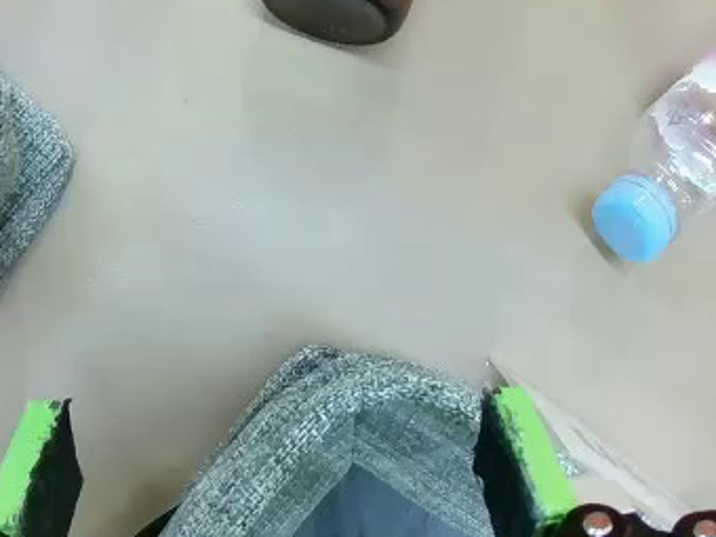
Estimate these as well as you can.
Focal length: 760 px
Operator: does the point at [521, 371] sit further than 54 cm away from the lens
Answer yes or no.
Robot: no
Operator: Next: the point at [569, 308] or the point at [34, 260], which is closer to the camera?
Robot: point at [34, 260]
Operator: If I drew a straight line from the point at [34, 260] to the point at [281, 161], how long would it be, in cm? Digits only.
Robot: 9.5
Operator: distance from camera to the point at [281, 161], in cm? Digits only.
Robot: 27.1
Operator: depth from camera for the point at [337, 161]
Measure in cm. Digits only.
Robot: 27.7
Operator: More than 40 cm between the camera and the point at [257, 43]? Answer yes or no.
Robot: no
Operator: How far off is the point at [163, 192] from whoever took this picture, in cm? Digits only.
Robot: 25.9
